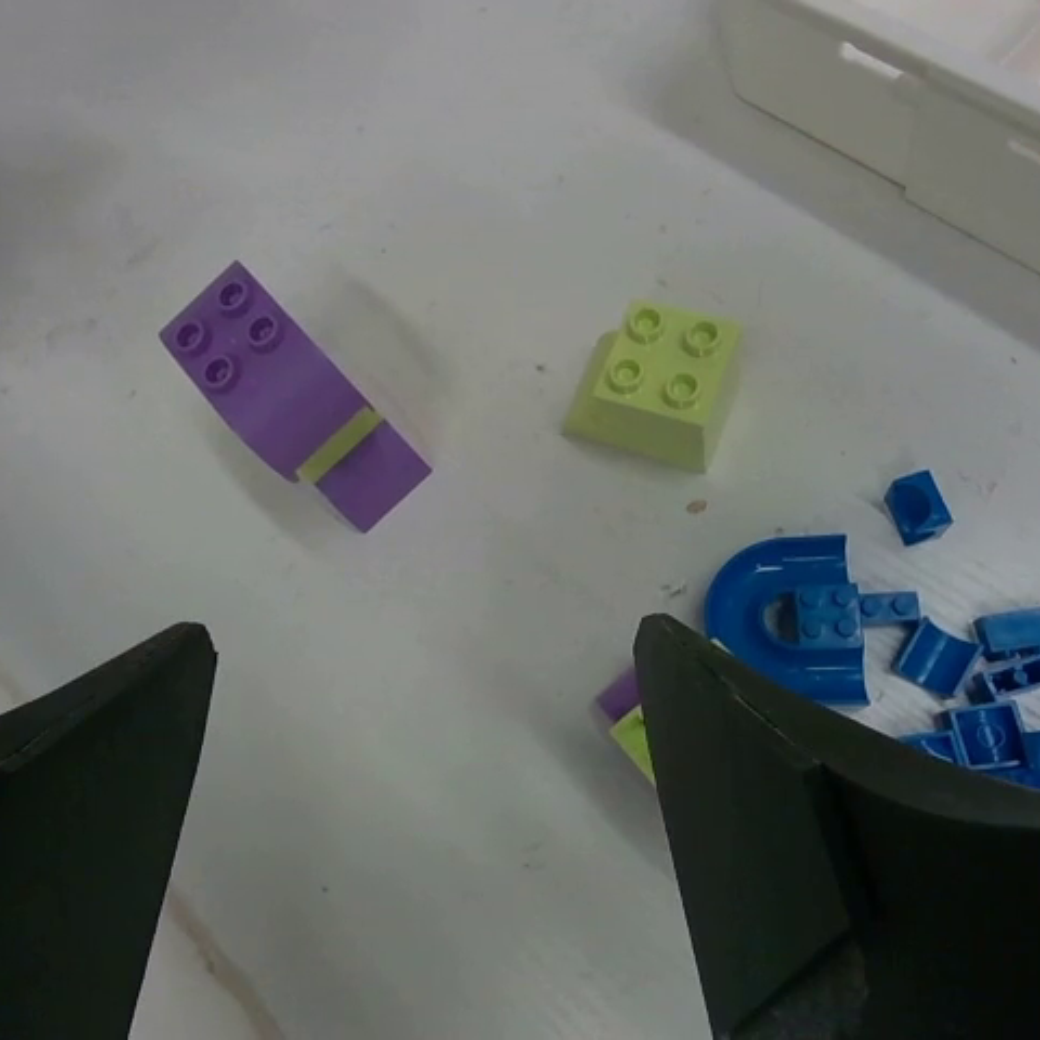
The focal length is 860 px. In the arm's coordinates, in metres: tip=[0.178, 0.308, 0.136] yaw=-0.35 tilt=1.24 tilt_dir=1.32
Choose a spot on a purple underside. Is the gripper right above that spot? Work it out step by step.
Purple underside: pixel (384, 466)
Spot straight below the gripper: (553, 721)
Offset right in the image ≈ -0.047 m
Offset up in the image ≈ 0.079 m
Image right, in the arm's axes = (cos(yaw), sin(yaw)) = (cos(-0.35), sin(-0.35)) = (0.939, -0.343)
Image up, in the arm's axes = (-sin(yaw), cos(yaw)) = (0.343, 0.939)
Move = offset right × image right + offset up × image up = -0.047 × (0.939, -0.343) + 0.079 × (0.343, 0.939) = (-0.017, 0.090) m
Goal = tip + move = (0.178, 0.308) + (-0.017, 0.090) = (0.161, 0.398) m
Length of the move = √((-0.017)² + 0.090²) = 0.092 m
Lined up (within 0.02 m)? 0.092 ≥ 0.02, so no
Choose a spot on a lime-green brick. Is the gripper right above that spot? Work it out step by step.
Lime-green brick: pixel (657, 388)
Spot straight below the gripper: (553, 721)
Offset right in the image ≈ 0.041 m
Offset up in the image ≈ 0.081 m
Image right, in the arm's axes = (cos(yaw), sin(yaw)) = (cos(-0.35), sin(-0.35)) = (0.939, -0.343)
Image up, in the arm's axes = (-sin(yaw), cos(yaw)) = (0.343, 0.939)
Move = offset right × image right + offset up × image up = 0.041 × (0.939, -0.343) + 0.081 × (0.343, 0.939) = (0.066, 0.062) m
Goal = tip + move = (0.178, 0.308) + (0.066, 0.062) = (0.244, 0.370) m
Length of the move = √(0.066² + 0.062²) = 0.091 m
Lined up (within 0.02 m)? 0.091 ≥ 0.02, so no
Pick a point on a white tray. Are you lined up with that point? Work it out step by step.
White tray: pixel (995, 107)
Spot straight below the gripper: (553, 721)
Offset right in the image ≈ 0.129 m
Offset up in the image ≈ 0.132 m
Image right, in the arm's axes = (cos(yaw), sin(yaw)) = (cos(-0.35), sin(-0.35)) = (0.939, -0.343)
Image up, in the arm's axes = (-sin(yaw), cos(yaw)) = (0.343, 0.939)
Move = offset right × image right + offset up × image up = 0.129 × (0.939, -0.343) + 0.132 × (0.343, 0.939) = (0.166, 0.080) m
Goal = tip + move = (0.178, 0.308) + (0.166, 0.080) = (0.344, 0.388) m
Length of the move = √(0.166² + 0.080²) = 0.184 m
Lined up (within 0.02 m)? 0.184 ≥ 0.02, so no
